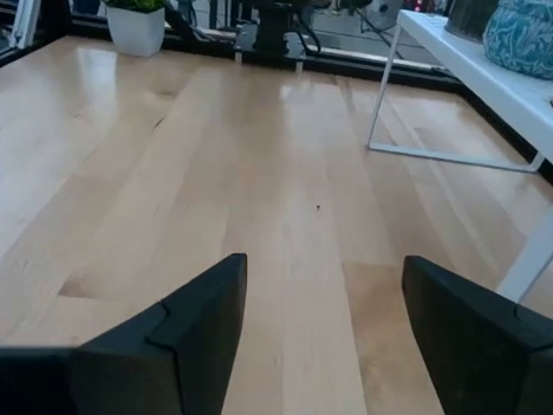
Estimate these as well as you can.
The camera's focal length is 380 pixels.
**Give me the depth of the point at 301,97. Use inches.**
22.5 in

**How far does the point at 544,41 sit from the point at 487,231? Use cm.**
19.3 cm

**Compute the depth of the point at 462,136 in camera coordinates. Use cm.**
53.3 cm

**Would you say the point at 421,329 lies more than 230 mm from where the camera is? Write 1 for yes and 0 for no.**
0

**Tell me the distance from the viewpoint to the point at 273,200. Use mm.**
350 mm

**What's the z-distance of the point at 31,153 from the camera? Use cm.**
36.1 cm

